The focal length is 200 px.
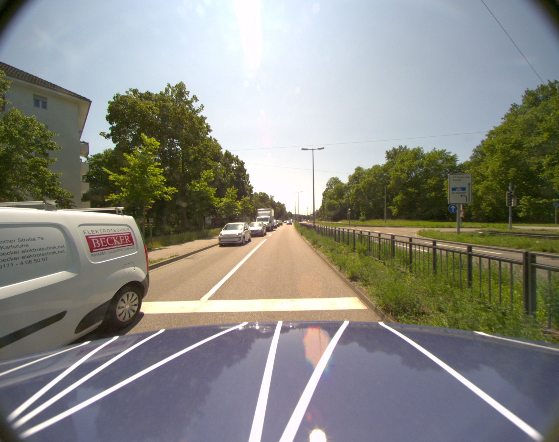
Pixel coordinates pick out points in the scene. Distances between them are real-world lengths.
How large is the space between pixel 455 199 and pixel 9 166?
25774mm

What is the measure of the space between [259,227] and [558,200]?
43129 millimetres

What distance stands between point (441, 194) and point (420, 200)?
5.47 metres

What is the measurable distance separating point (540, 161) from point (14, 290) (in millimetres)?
53684

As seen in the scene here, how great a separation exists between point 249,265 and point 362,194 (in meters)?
74.5

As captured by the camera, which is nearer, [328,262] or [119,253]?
[119,253]

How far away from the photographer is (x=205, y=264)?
311 inches

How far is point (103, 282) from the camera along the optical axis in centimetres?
263

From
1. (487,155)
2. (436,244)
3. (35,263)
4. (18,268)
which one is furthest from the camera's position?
(487,155)

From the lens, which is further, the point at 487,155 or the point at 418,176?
the point at 418,176

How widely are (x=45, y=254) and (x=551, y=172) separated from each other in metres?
51.1

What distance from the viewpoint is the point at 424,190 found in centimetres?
5634

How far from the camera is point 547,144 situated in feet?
105

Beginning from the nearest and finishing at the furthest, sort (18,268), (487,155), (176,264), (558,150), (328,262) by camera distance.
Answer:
1. (18,268)
2. (328,262)
3. (176,264)
4. (558,150)
5. (487,155)

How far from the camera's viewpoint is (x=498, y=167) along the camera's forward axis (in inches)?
1376

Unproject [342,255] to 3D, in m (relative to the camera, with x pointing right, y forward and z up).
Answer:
(2.43, 7.75, -1.26)

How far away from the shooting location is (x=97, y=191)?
198 feet

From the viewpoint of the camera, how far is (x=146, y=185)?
10.2 meters

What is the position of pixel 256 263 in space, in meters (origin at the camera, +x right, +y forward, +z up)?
(-0.94, 7.65, -1.58)

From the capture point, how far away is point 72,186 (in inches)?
788

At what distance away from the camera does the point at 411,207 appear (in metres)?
60.5

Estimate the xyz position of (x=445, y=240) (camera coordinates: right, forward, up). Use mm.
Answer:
(11355, 13507, -1202)

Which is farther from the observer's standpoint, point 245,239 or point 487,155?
point 487,155
